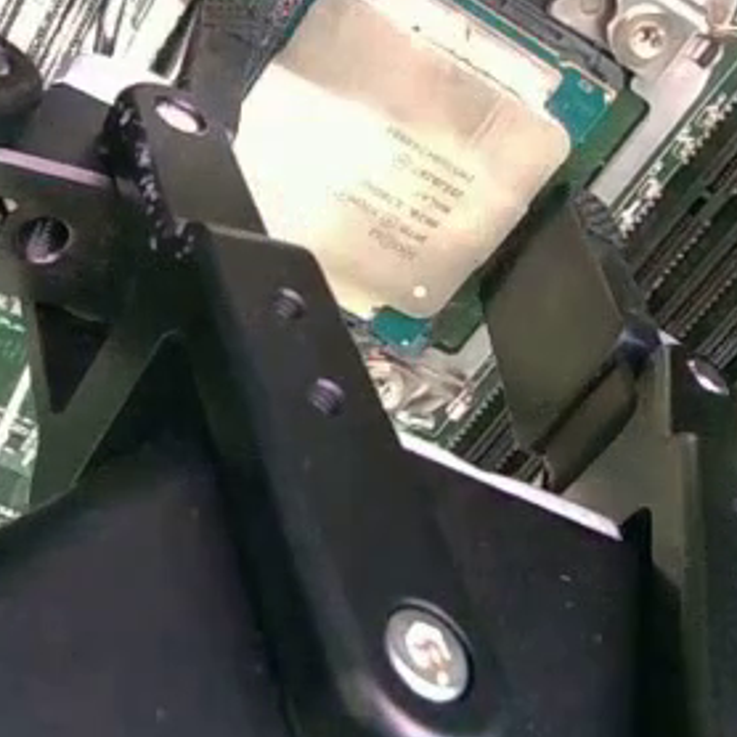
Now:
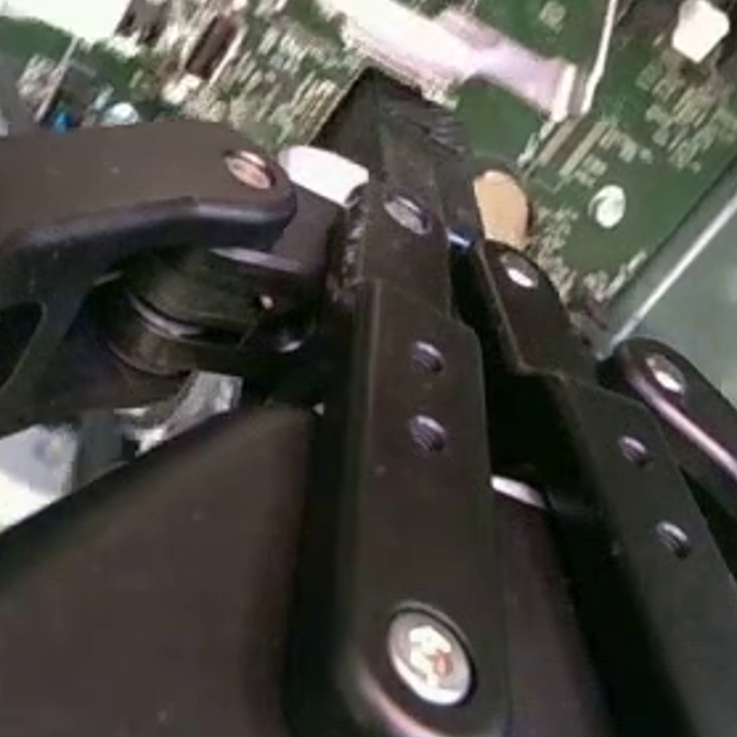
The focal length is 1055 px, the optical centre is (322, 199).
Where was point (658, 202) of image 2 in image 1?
hidden
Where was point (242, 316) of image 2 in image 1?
moved
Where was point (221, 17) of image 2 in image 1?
out of view
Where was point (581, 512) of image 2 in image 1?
on the gripper
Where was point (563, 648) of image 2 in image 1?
on the gripper
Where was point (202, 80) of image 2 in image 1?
out of view
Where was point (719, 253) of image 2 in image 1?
out of view
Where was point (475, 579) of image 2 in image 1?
on the gripper
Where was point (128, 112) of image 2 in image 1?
out of view
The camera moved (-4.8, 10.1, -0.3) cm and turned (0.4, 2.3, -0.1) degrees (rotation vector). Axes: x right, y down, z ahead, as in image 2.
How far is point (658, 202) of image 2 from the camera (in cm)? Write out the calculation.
In image 1: hidden, so can't triangulate
Estimated depth ≈ 22.2 cm
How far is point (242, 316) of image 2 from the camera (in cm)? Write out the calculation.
In image 1: it moved, so can't triangulate
Estimated depth ≈ 11.5 cm
